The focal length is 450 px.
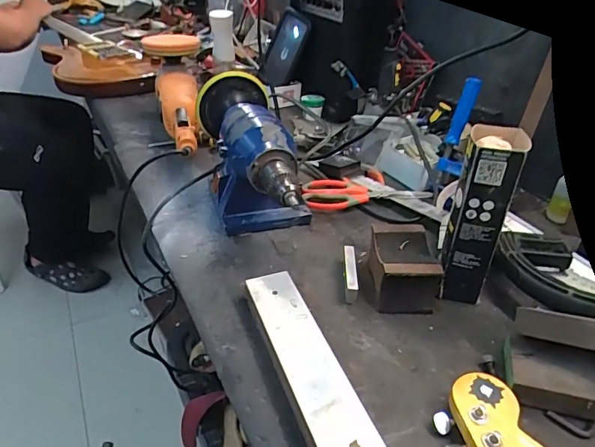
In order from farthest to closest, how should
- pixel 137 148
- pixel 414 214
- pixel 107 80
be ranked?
pixel 107 80, pixel 137 148, pixel 414 214

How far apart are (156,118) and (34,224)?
0.824 metres

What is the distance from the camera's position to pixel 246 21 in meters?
1.607

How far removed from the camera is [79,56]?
1305 mm

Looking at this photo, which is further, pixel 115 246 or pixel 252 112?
pixel 115 246

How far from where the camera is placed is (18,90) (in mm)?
1661

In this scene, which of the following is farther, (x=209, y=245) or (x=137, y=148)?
(x=137, y=148)

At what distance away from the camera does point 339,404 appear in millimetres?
384

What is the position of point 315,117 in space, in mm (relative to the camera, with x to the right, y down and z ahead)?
(42, -242, 1036)

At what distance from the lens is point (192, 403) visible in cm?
81.3

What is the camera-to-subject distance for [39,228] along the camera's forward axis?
1539 mm

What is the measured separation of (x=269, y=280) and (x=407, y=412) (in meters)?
0.201

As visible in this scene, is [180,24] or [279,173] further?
[180,24]

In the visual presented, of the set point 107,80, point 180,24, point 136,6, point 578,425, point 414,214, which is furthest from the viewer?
point 136,6

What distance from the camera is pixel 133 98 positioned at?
110.4cm

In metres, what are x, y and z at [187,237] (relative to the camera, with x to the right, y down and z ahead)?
(-0.151, 0.019, 0.624)

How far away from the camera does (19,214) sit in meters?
1.778

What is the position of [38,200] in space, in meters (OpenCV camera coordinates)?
(-0.830, -0.073, 1.455)

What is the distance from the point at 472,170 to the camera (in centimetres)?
45.0

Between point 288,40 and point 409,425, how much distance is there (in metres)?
0.953

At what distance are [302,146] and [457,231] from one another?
18.27 inches

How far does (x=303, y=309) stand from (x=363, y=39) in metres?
0.733

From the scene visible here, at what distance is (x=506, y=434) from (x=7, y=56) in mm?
1724
